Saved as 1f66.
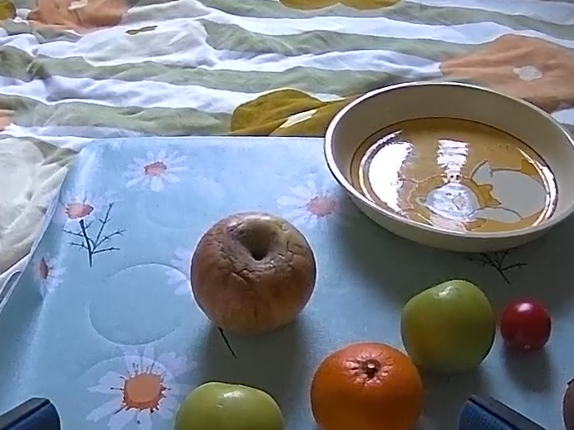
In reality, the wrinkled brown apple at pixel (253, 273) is 7.2cm wide.
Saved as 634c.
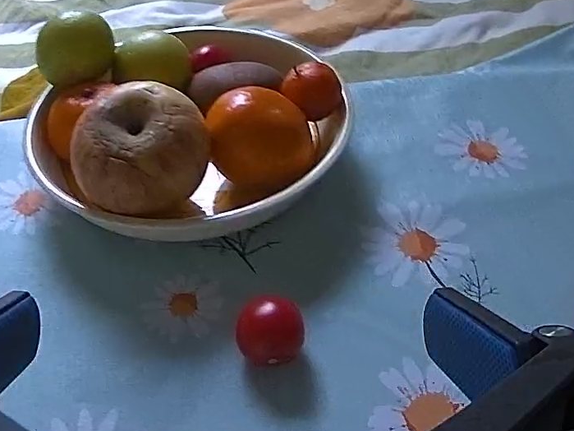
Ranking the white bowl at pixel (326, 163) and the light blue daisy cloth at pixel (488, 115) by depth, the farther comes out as the light blue daisy cloth.
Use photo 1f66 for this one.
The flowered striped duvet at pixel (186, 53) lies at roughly 107.5cm from the camera.
